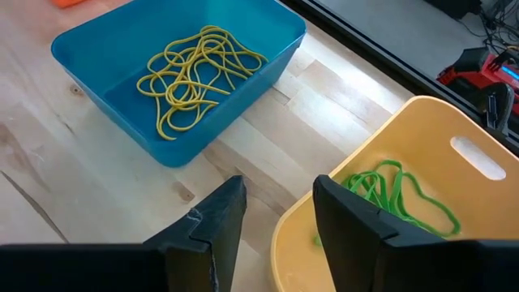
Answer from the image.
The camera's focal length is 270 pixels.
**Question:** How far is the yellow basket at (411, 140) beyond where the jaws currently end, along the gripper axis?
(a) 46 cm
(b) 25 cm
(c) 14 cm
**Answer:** (c) 14 cm

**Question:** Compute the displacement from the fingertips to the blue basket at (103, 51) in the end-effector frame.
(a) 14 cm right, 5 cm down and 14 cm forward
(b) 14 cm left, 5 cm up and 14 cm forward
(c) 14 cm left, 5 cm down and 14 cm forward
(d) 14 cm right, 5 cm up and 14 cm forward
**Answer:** (b) 14 cm left, 5 cm up and 14 cm forward

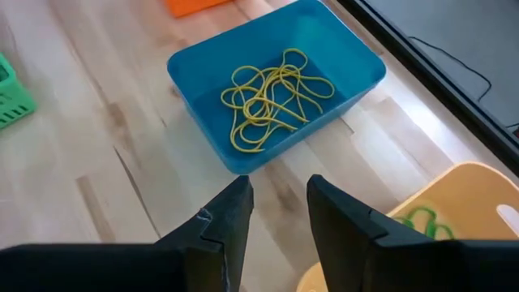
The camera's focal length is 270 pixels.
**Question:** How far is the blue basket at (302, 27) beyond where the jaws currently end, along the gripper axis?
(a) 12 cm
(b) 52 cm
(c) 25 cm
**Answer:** (c) 25 cm

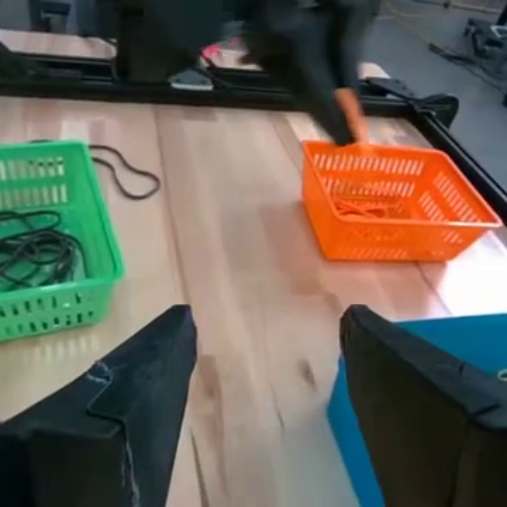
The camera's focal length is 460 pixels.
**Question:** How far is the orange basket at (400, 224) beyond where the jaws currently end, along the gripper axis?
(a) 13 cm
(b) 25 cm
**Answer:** (b) 25 cm

